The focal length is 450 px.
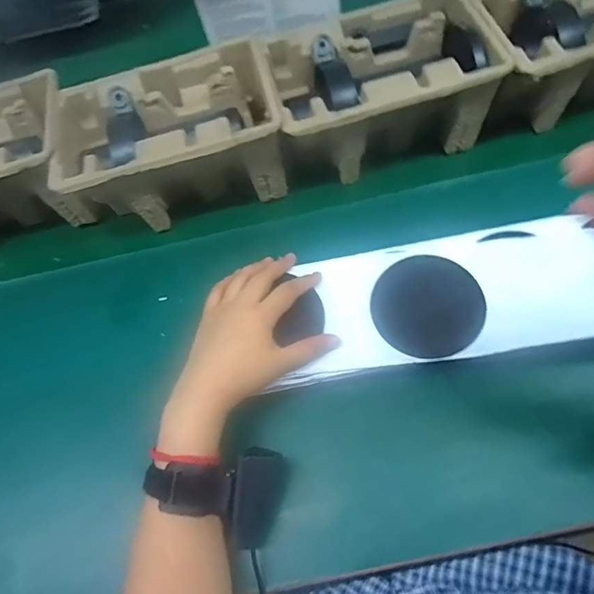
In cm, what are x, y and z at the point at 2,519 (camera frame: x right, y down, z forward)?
(-26.9, 20.4, 40.6)

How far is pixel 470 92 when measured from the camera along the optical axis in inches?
17.42

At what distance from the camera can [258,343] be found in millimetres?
350

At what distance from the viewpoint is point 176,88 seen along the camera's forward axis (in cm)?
50.5

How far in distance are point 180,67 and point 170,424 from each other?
376mm

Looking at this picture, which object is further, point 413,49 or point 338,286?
point 413,49

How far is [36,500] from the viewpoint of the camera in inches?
16.36

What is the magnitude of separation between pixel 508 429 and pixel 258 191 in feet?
1.157

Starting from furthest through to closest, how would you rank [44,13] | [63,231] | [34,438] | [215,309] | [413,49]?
[44,13] > [63,231] > [413,49] > [34,438] > [215,309]

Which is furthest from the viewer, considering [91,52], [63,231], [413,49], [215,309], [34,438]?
[91,52]

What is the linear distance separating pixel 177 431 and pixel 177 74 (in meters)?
0.379

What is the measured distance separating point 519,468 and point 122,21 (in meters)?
0.886

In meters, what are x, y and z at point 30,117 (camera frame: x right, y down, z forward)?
(-0.282, -0.189, 0.488)

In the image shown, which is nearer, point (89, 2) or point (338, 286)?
point (338, 286)

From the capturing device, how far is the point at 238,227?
51.2 cm

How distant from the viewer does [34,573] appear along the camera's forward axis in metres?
0.392

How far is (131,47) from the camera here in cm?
81.0

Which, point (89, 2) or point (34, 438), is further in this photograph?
point (89, 2)

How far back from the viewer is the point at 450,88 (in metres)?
0.422

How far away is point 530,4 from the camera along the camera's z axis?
479 mm

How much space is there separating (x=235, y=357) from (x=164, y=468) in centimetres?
9.5

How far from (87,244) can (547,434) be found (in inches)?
20.66

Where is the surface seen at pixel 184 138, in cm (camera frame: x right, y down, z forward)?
(-10.7, -15.0, 43.4)
